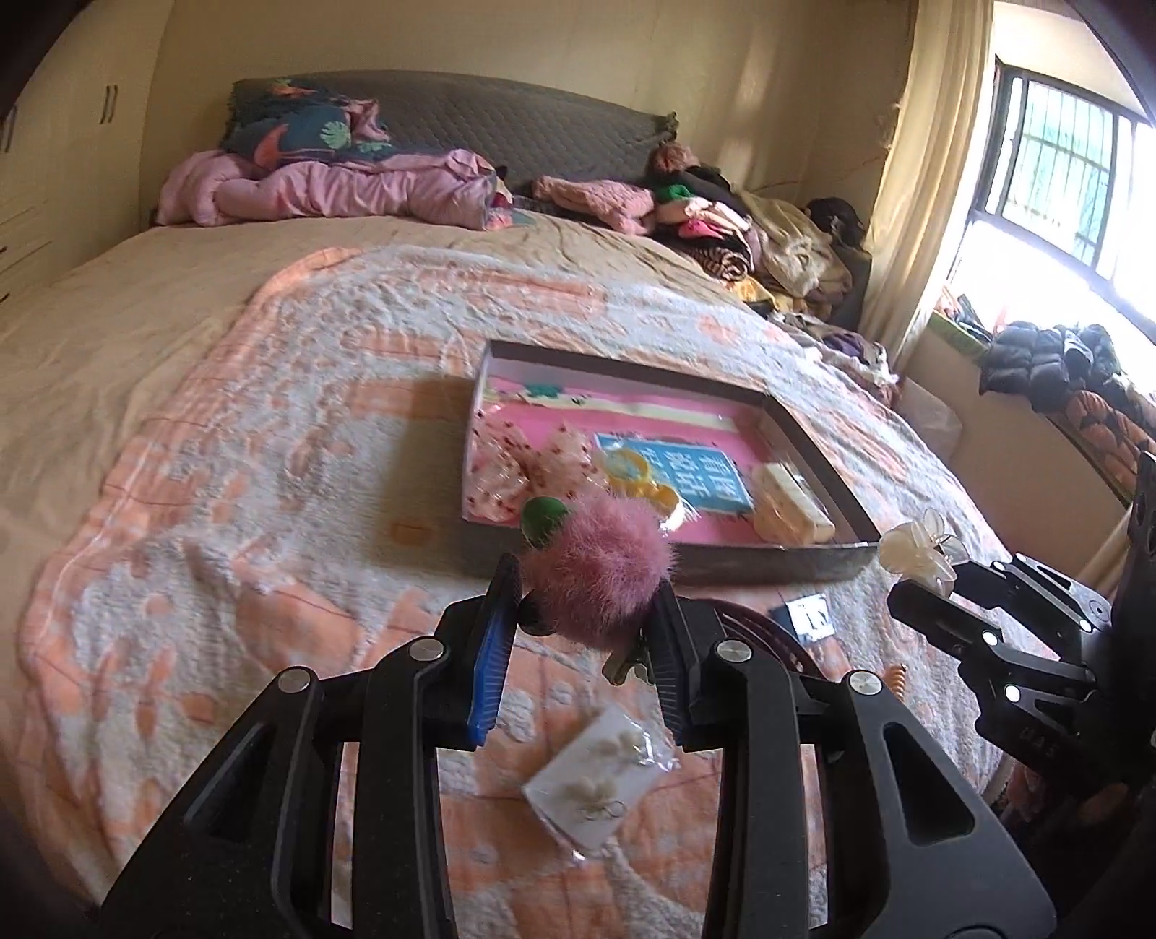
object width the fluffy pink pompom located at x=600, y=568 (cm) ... 2.6
